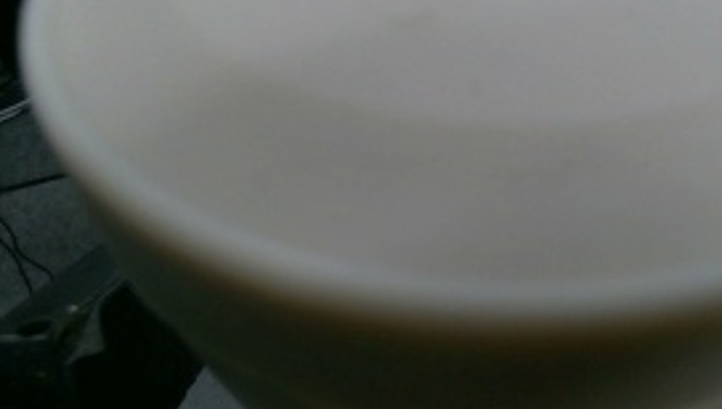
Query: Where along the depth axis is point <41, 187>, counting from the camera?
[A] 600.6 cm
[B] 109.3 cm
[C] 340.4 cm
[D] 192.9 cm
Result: D
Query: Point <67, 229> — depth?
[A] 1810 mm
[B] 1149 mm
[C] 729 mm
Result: A
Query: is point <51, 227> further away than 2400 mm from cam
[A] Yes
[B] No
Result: B
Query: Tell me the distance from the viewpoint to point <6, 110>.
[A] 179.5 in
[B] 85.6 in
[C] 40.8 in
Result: B
